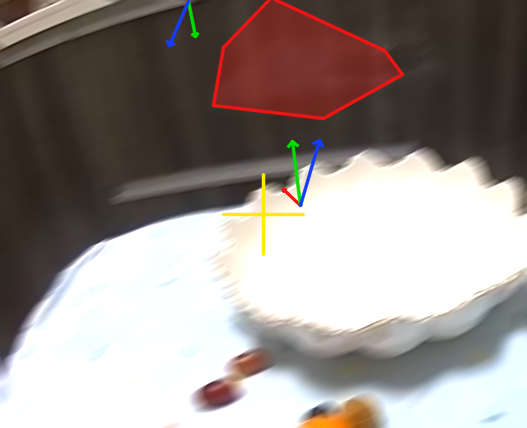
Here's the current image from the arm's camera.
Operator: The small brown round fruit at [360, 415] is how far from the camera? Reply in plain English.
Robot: Approximately 0.314 m.
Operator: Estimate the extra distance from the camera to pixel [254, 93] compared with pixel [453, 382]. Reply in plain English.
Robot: Depth difference is 0.537 m.
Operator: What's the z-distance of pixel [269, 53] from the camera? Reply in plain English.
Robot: Pixel [269, 53] sits about 0.834 m away.
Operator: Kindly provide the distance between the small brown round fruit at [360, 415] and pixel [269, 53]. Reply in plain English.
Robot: About 0.661 m, straight-line.
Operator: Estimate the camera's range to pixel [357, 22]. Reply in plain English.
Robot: 0.781 m.
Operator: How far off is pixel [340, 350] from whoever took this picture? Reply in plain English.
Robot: About 0.358 m from the camera.
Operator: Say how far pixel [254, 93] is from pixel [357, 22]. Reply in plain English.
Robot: Roughly 0.209 m in a straight line.
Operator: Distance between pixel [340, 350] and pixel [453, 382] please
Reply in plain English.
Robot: Roughly 0.087 m.
